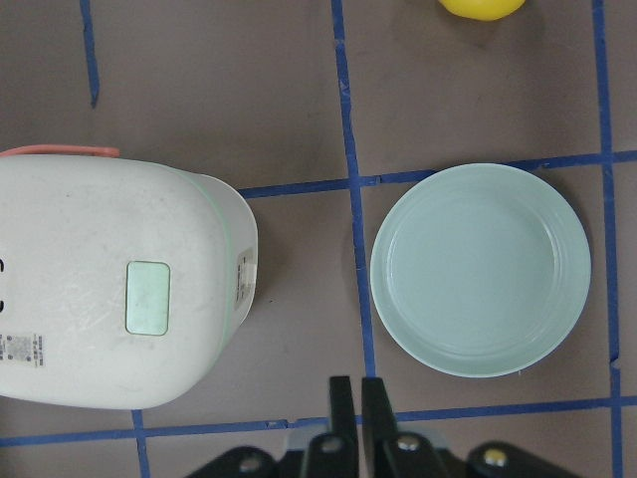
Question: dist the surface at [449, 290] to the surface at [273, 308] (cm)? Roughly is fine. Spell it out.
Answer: Eighteen centimetres.

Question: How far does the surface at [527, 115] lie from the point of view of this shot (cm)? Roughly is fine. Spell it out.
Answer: Forty-four centimetres.

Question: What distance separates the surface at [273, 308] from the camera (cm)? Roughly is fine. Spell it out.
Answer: Forty-seven centimetres.

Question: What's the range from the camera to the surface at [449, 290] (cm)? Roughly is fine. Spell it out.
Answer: Forty-five centimetres.

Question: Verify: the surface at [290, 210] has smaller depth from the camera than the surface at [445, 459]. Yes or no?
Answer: No.

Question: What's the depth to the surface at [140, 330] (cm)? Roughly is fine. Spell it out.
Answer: Twenty-eight centimetres.

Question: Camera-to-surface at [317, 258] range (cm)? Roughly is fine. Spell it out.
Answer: Forty-six centimetres.

